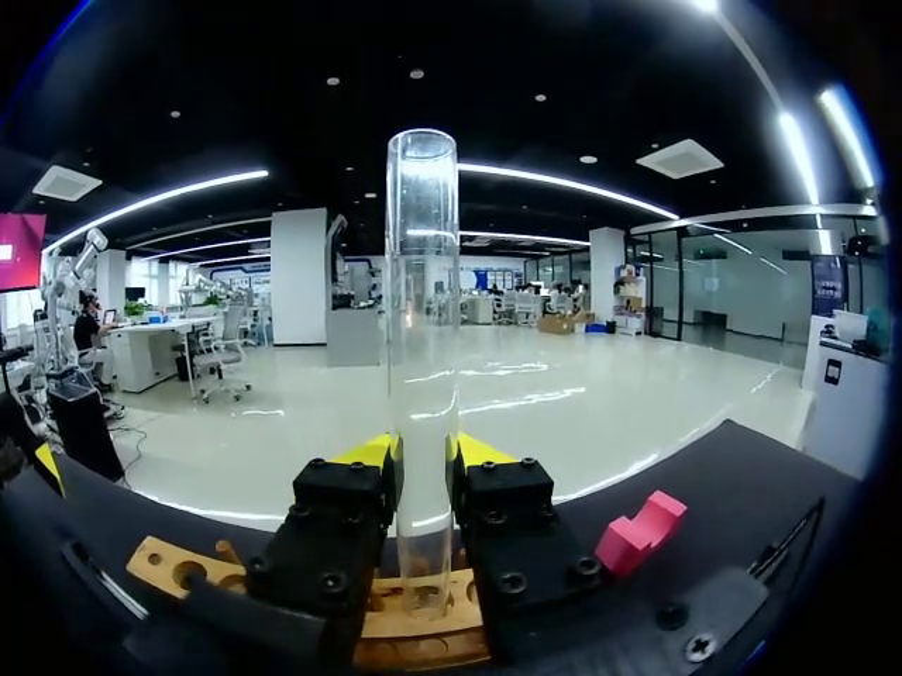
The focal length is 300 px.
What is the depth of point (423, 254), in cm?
8.6
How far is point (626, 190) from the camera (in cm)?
374.1
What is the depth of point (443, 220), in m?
0.086
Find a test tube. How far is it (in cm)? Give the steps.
Position in the image: (420, 200)
Edges: (389, 373), (455, 373)
Apparent size = 455 − 389 = 66 px
True size ≈ 2.0 cm
Depth = focal length × true size ÷ apparent size = 300 × 2.0 ÷ 66 = 9.1 cm
